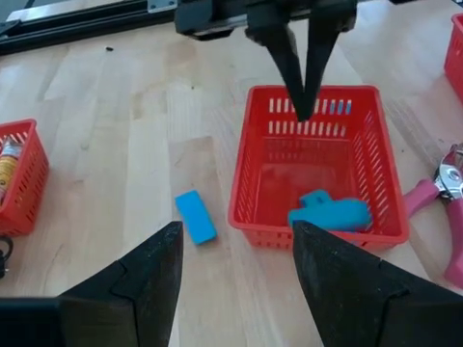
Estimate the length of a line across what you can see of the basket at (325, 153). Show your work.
Actual size ≈ 11.4 cm
Edge pixels: (237, 166), (394, 168)
Size in pixels = √((394 - 237)² + (168 - 166)²) = 157 px
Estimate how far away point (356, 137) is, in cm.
30.0
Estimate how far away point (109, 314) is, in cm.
4.6
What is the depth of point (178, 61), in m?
0.451
